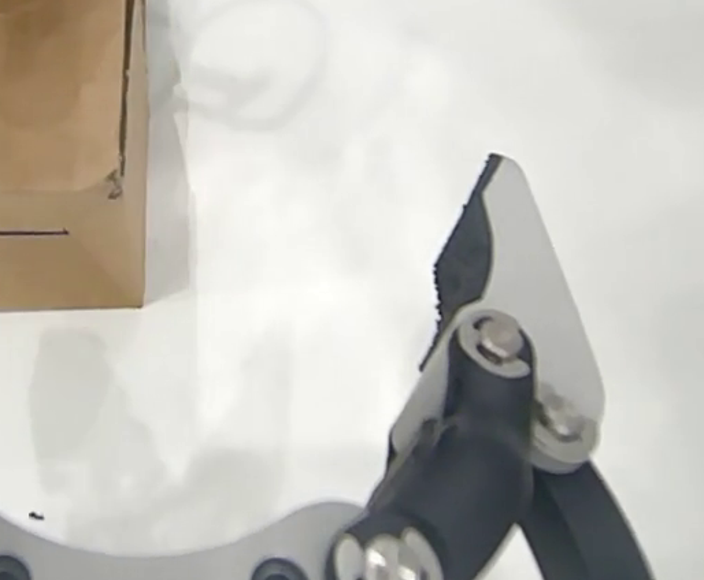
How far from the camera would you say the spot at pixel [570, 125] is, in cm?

26.3 cm.

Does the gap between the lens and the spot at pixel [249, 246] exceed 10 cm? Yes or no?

Yes.

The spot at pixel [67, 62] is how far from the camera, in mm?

159 mm.

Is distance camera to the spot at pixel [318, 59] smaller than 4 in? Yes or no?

No.

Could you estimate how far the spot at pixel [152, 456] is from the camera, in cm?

20.4 cm.

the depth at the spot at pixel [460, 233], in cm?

12.1 cm.

